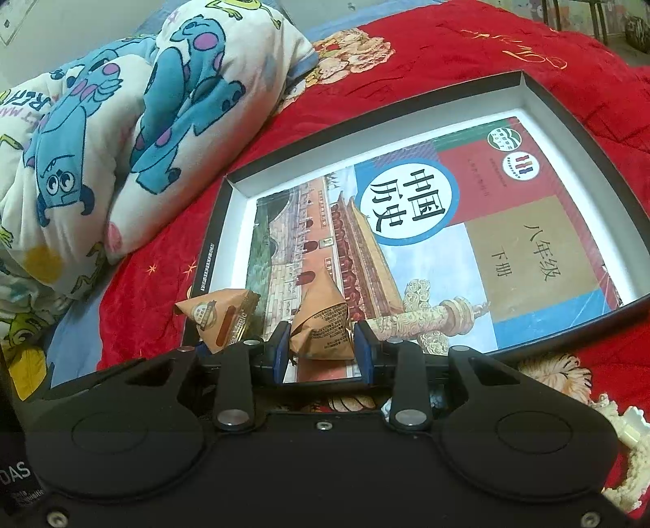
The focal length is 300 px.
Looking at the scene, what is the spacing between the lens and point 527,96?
7.83 inches

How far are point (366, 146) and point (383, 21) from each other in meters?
0.49

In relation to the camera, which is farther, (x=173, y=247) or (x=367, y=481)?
(x=173, y=247)

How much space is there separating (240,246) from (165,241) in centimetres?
17.0

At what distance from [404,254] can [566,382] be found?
135mm

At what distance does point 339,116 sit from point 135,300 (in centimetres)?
34.6

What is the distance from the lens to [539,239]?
0.15 m

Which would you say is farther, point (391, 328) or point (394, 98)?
point (394, 98)

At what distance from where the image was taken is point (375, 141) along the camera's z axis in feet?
0.87

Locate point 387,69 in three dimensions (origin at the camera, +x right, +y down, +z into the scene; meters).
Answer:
(0.091, -0.264, 0.365)

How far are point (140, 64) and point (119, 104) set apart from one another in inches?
4.36

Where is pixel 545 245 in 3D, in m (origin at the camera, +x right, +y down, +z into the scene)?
(0.138, -0.006, 0.151)

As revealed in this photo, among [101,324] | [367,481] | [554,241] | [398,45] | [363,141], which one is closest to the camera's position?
[367,481]

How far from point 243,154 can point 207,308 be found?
0.30m

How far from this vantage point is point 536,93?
18.4 cm

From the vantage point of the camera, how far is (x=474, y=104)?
0.22m

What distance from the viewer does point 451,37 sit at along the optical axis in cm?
34.9

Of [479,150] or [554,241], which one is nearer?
[554,241]

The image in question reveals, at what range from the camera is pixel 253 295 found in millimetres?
192

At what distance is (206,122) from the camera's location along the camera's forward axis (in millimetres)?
350

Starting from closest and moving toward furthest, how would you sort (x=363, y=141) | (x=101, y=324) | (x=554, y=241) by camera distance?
(x=554, y=241) < (x=363, y=141) < (x=101, y=324)

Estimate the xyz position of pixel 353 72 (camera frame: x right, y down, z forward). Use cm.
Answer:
(4.6, -28.1, 40.4)

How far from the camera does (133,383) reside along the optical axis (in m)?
0.07
